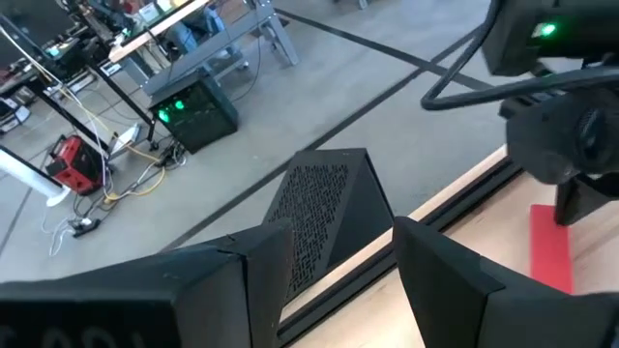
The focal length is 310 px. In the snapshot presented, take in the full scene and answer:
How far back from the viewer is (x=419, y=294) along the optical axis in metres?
0.084

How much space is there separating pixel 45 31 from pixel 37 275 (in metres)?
1.789

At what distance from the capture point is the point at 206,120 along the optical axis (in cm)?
243.5

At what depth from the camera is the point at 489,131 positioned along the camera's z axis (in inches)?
57.84

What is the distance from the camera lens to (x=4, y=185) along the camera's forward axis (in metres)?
4.041

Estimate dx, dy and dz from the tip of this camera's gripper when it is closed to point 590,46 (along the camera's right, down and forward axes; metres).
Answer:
(0.154, -0.096, 0.073)

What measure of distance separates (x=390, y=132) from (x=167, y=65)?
5.743ft

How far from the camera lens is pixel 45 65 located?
223.7 cm

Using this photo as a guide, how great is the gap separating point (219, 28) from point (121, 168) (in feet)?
5.279

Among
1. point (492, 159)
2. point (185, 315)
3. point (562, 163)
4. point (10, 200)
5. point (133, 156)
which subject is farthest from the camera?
point (10, 200)

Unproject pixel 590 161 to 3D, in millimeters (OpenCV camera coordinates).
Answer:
(181, -10, 202)

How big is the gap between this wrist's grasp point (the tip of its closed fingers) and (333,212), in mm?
698

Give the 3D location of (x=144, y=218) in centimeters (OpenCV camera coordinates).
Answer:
(-120.4, 30.0, 223.1)

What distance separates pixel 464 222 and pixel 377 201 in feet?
1.863

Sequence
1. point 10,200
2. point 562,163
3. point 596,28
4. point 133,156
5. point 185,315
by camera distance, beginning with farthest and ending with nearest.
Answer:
point 10,200
point 133,156
point 562,163
point 596,28
point 185,315

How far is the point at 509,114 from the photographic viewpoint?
0.966 ft

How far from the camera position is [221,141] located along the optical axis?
250.8 cm

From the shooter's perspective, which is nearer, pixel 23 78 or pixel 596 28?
pixel 596 28

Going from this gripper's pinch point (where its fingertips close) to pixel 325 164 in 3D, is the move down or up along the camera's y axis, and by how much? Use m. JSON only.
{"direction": "up", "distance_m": 0.055}

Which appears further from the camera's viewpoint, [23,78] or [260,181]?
[23,78]

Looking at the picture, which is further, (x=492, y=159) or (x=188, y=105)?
(x=188, y=105)

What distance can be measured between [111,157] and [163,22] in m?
1.639

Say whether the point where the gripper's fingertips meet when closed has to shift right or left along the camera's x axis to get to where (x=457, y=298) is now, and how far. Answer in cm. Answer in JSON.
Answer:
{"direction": "right", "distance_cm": 2.1}

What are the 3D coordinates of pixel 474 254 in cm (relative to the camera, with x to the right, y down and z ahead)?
(3.9, 1.9, 7.5)

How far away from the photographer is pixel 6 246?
2.871 metres

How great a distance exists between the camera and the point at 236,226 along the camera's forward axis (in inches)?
70.43

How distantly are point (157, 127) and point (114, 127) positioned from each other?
2.145 feet
